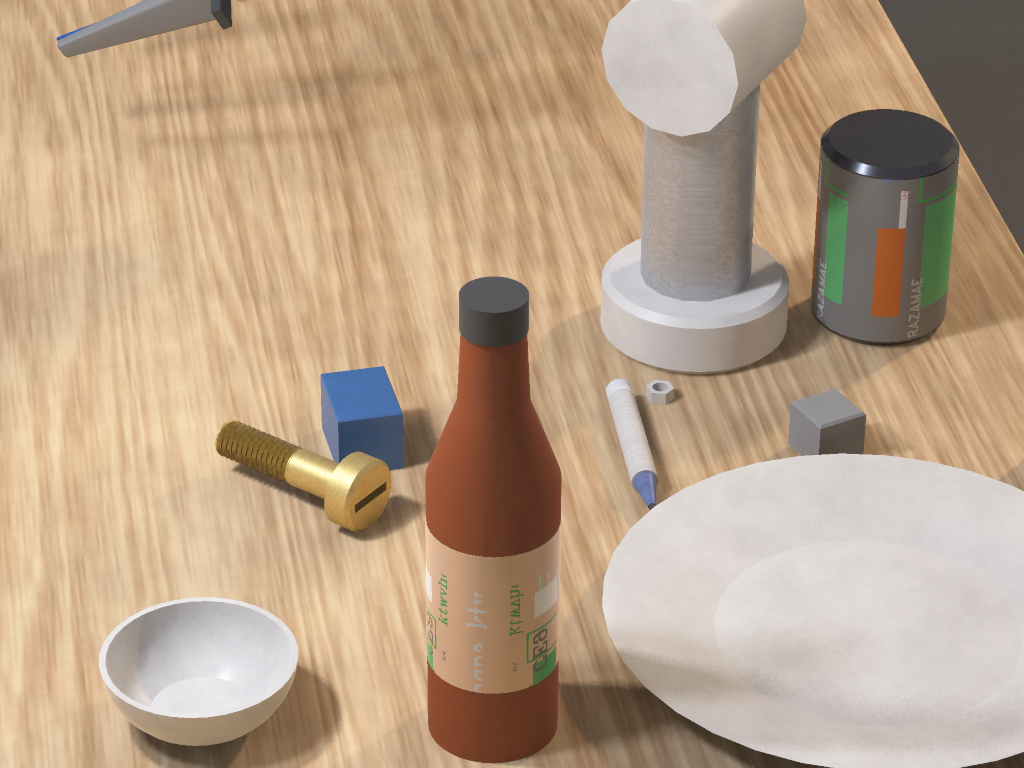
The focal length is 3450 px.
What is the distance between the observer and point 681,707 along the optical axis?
1573 mm

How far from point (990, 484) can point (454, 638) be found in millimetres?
331

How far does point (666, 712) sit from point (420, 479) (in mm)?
225

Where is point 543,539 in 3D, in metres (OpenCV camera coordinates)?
(0.014, 0.068, 1.514)

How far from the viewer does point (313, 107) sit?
2.099m

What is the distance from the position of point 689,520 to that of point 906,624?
0.123 meters

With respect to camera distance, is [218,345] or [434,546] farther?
[218,345]

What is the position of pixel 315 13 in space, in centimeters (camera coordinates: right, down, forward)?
(-12.6, -23.7, 220.6)

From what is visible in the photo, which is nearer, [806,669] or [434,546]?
[434,546]

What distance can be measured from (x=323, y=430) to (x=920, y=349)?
330mm

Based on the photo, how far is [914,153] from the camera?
5.992ft

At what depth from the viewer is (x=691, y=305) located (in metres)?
1.839

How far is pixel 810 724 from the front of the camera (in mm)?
1582

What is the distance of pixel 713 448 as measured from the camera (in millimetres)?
1787

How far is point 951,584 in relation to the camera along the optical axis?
1680mm

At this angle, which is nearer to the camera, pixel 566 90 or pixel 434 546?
pixel 434 546

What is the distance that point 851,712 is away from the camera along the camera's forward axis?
1595 mm

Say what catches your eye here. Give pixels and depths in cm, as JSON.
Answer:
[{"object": "plate", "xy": [833, 610], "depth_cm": 166.2}, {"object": "nut", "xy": [660, 392], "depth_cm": 181.9}]
